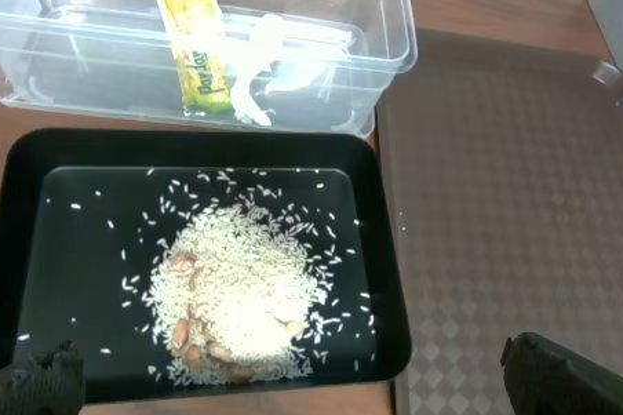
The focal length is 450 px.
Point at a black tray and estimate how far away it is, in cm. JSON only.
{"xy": [55, 269], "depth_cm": 31.7}
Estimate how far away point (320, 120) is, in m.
0.385
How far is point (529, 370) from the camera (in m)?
0.082
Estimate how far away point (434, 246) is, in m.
0.374
